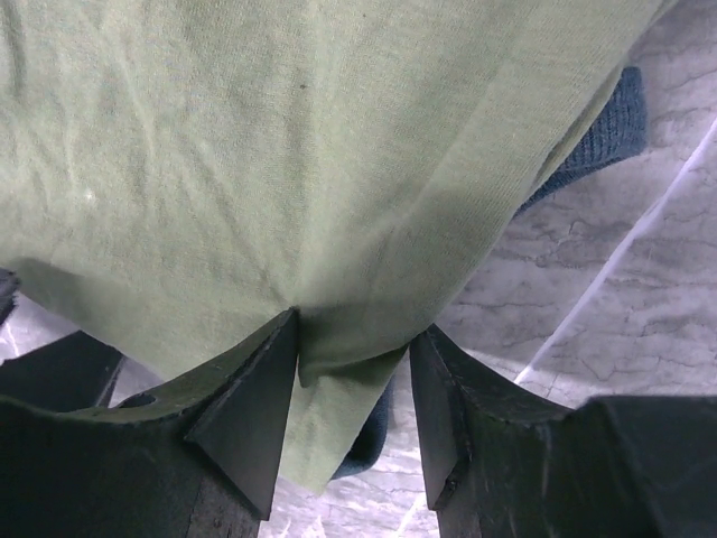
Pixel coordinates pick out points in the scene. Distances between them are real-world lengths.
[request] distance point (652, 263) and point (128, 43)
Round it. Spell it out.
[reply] Seventeen centimetres
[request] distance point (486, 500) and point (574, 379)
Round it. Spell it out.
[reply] Nine centimetres
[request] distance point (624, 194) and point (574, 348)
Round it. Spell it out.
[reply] Five centimetres
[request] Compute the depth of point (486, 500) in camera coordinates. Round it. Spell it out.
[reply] Six centimetres
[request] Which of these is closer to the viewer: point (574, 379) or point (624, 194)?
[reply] Point (624, 194)
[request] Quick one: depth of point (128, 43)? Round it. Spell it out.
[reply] Fourteen centimetres
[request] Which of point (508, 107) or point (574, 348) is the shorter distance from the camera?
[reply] Point (508, 107)
